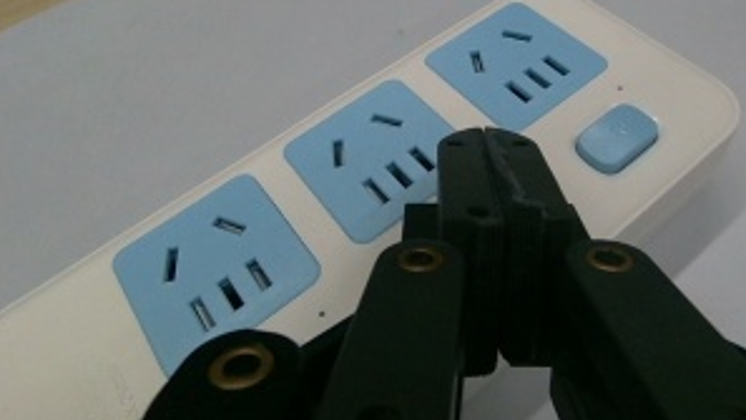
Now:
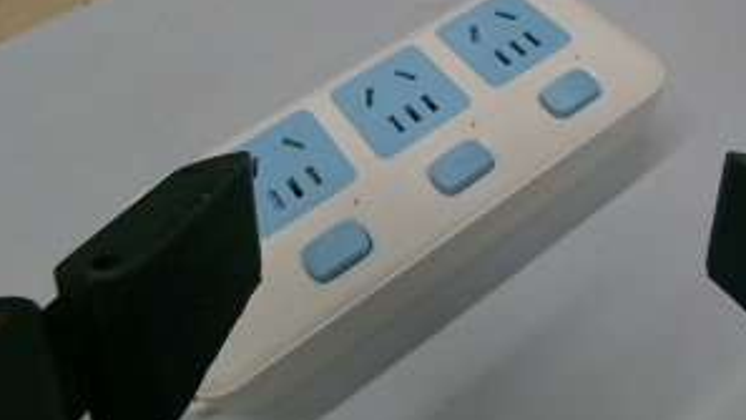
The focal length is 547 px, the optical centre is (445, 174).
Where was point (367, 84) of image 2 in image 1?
[335, 134]
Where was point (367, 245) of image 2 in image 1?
hidden
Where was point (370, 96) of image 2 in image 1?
[339, 152]
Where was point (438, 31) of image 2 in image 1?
[428, 59]
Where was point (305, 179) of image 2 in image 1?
[246, 280]
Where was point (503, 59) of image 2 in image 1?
[519, 93]
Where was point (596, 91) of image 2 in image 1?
[653, 135]
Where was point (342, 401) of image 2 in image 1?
out of view
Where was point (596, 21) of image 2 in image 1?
[638, 39]
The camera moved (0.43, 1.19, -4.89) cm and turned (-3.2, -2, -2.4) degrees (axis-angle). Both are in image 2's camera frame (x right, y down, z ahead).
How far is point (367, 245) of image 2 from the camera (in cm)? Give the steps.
Same point in image 1: hidden, so can't triangulate
Estimated depth: about 14.6 cm
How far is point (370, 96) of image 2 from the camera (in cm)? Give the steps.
Same point in image 1: (339, 152)
Lens distortion: small
Without the rotation = (339, 152) rotated by (3.2, 2, 2.4) degrees = (360, 118)
Parallax in y = 118 - 96 = 22 px
Pixels from centre = 118 - 174 = -56 px
Depth = (focal length * move down - pixels from centre * move ahead) / parallax = (547 * 1.19 - (-56) * (-4.89)) / 22 = (650.93 - 273.84) / 22 = 377.09 / 22 = 17.1 cm
